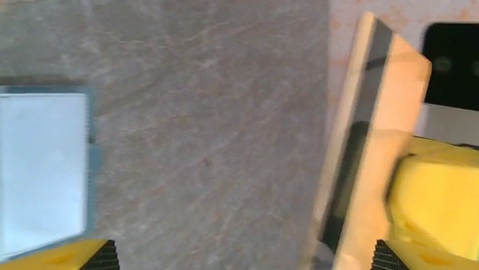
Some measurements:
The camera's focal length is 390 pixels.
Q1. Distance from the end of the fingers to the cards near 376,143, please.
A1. The distance from the fingertips to the cards near 376,143 is 4.6 centimetres.

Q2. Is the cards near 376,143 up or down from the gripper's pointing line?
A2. To aim directly at the cards near 376,143, the end effector must shift, in its own frame, up.

